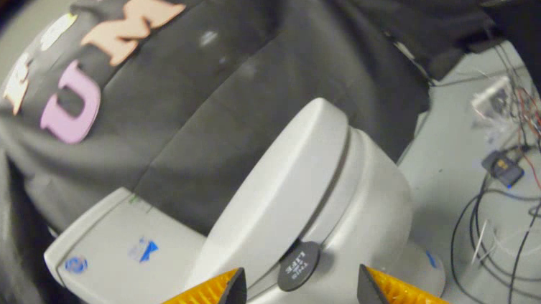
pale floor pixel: column 450, row 159
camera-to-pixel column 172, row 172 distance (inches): 28.2
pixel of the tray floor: no tray floor in this image
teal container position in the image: not in view
